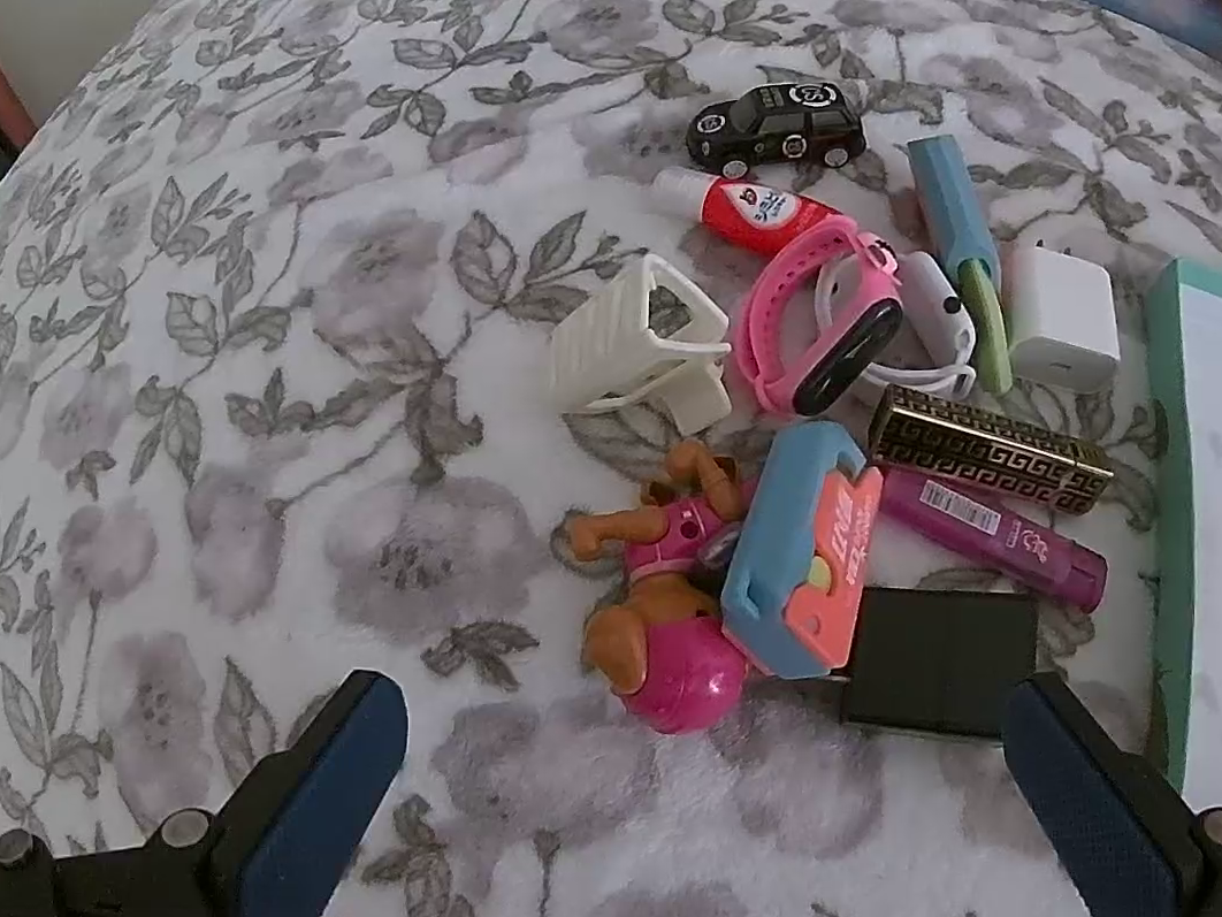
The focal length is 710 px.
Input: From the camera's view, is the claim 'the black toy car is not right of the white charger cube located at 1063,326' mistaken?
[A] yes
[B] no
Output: B
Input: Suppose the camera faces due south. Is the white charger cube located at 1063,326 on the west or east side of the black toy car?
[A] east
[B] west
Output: B
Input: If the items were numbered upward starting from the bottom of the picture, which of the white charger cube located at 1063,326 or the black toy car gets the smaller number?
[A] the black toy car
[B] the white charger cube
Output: B
